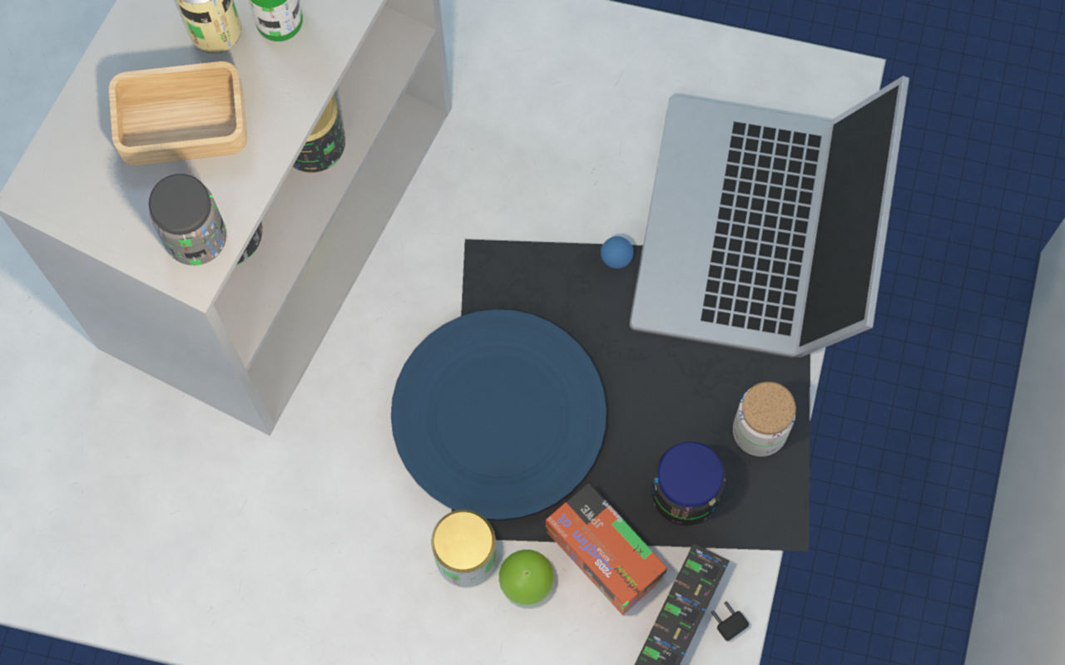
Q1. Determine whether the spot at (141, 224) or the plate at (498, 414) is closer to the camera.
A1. The spot at (141, 224)

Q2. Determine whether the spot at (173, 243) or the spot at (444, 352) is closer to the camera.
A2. The spot at (173, 243)

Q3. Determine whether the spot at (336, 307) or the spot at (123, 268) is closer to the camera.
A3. The spot at (123, 268)

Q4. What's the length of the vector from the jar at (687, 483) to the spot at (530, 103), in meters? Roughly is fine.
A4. Approximately 0.6m

